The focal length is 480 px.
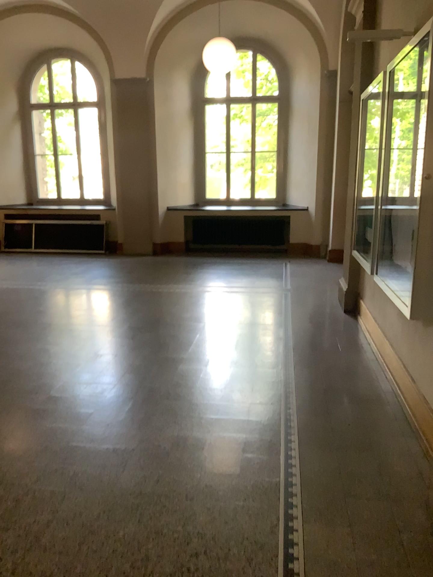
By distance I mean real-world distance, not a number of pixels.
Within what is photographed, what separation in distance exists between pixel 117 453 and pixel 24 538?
0.69 meters

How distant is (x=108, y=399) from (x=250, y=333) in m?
1.66

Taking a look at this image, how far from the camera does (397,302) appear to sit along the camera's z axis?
2857 millimetres

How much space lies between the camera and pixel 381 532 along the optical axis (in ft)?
6.65

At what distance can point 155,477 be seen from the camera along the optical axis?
2.40 m

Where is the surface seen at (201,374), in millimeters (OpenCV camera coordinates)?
(-111, 690, 3633)

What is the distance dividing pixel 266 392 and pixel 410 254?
1.31 meters

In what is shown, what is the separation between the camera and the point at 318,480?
236cm

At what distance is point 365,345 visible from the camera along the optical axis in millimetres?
4242

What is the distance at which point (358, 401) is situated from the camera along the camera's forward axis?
10.4 ft

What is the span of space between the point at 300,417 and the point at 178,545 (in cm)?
127

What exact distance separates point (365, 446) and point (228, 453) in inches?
29.7

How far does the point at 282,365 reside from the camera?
380 cm

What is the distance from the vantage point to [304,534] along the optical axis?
201 centimetres

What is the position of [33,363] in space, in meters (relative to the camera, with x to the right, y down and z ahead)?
(-1.47, 0.65, 3.93)

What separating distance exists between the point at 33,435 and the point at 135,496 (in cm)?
87

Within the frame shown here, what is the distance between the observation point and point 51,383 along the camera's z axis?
11.5ft

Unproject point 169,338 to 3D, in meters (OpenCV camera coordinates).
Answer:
(-0.42, 0.51, 4.43)
